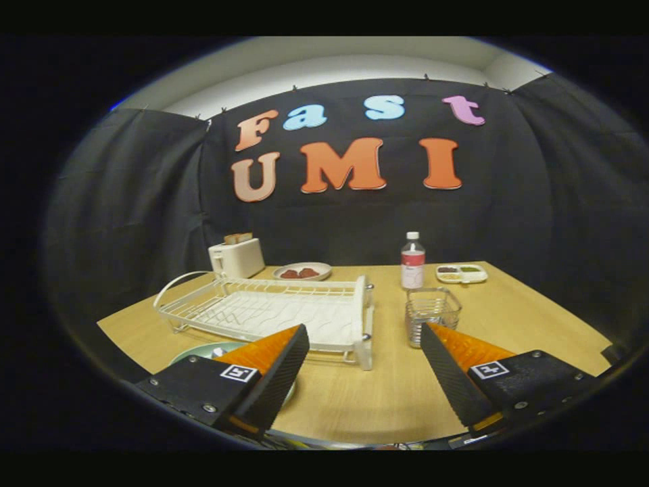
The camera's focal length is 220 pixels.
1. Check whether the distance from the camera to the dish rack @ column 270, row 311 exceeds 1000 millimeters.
no
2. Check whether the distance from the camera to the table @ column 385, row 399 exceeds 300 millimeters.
no
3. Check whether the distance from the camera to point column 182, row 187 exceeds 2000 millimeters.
no
